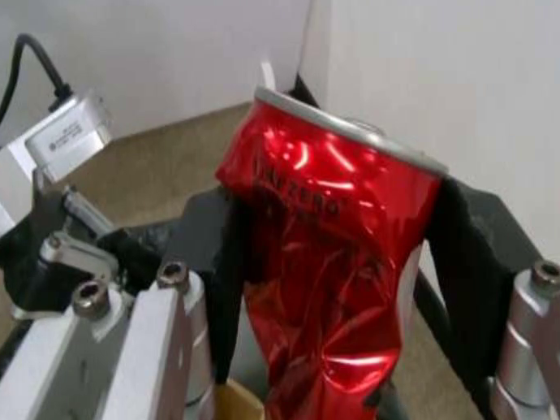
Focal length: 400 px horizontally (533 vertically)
Of the surface at 388,18 and the surface at 499,99, which lies nearer to the camera?
the surface at 499,99

closer to camera: the surface at 308,75 or the surface at 457,166?
the surface at 457,166

Measure the surface at 392,30 to the surface at 187,108, straight line. [millimetres]
about 435 millimetres

Please report how much more distance separates the camera from the surface at 187,108 than from the surface at 532,213. [millimetres]
about 329 millimetres

Tell me the distance from the camera to the surface at 392,30. [millimetres]
about 669 millimetres

distance the surface at 388,18 and the surface at 457,166
[millimetres]
about 227 millimetres

Estimate the distance that separates the surface at 499,99 and the surface at 532,213. [millimetres]
about 125 millimetres

